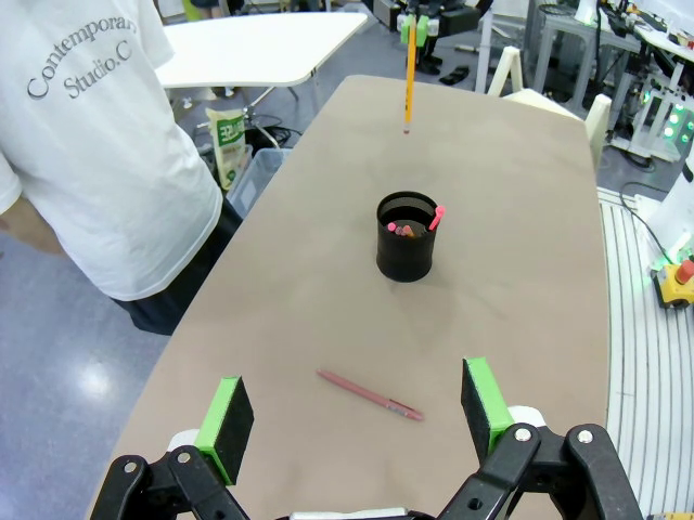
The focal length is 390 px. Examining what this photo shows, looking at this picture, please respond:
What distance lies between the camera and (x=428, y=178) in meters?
0.679

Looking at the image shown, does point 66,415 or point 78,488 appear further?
point 66,415

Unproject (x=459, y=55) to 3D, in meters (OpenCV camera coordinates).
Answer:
(0.963, -1.831, 2.977)

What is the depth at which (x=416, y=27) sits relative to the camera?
0.373 meters

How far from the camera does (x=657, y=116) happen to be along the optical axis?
1.905 metres

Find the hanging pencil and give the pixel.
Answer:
[410,82]

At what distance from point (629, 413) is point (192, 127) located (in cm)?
290.6

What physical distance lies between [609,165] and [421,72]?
1.590m

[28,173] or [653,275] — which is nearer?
[28,173]

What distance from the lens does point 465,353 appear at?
1.594 feet

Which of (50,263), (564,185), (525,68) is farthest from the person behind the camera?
(525,68)

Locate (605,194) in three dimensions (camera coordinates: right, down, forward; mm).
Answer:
(639, -180, 820)

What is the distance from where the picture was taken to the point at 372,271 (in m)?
0.572

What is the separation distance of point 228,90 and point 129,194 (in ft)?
8.606

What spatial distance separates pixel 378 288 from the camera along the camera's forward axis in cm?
55.3

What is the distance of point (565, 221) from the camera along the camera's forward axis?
1.984 ft

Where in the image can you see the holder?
(406, 241)

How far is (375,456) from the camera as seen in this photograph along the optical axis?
41.8cm

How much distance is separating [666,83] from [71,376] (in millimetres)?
3819
